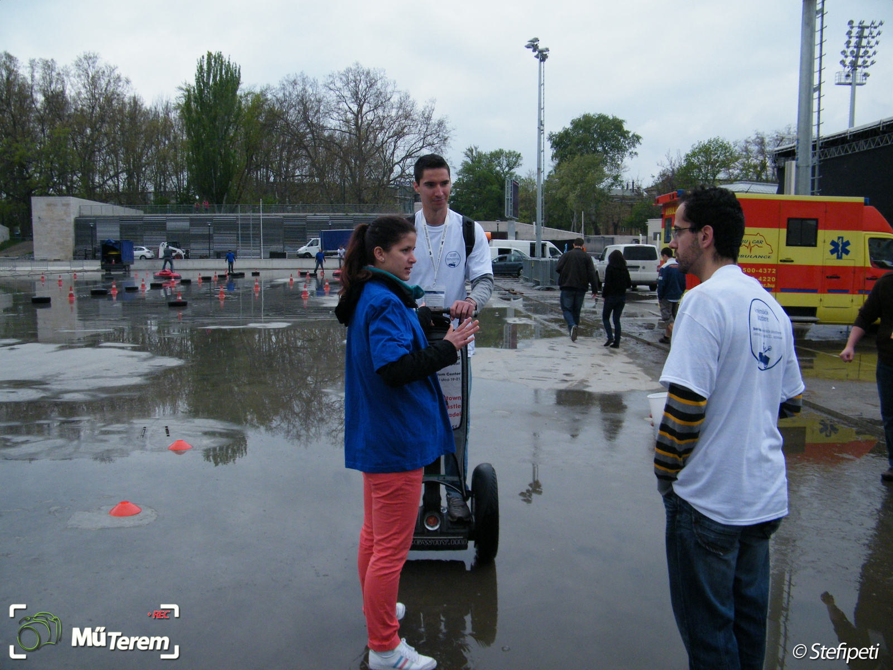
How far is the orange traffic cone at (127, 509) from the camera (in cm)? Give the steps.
Opposite edges: (109, 511), (141, 509)
Real size ≈ 21.8 cm
Size in the image = √((141 - 109)² + (511 - 509)²) = 32 px
Focal length ≈ 660 px
Distance from the camera = focal length × real size / size in the image = 660 × 21.8 / 32 = 449.6 cm
